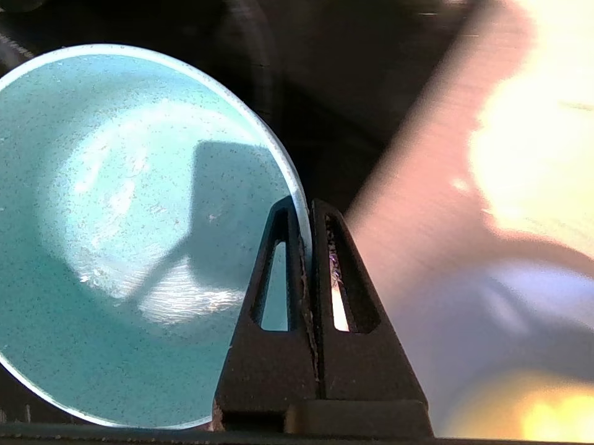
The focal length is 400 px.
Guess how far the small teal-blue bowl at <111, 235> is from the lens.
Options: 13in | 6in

6in

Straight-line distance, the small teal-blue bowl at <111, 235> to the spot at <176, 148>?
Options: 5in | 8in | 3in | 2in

2in

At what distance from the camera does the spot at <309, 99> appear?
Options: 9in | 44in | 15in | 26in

9in

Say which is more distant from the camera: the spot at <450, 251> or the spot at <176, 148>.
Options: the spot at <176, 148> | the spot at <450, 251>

the spot at <450, 251>

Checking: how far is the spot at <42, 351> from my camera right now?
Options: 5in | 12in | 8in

5in

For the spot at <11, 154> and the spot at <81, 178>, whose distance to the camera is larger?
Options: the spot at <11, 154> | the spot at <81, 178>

the spot at <81, 178>

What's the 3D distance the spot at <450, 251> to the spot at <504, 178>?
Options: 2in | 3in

2in

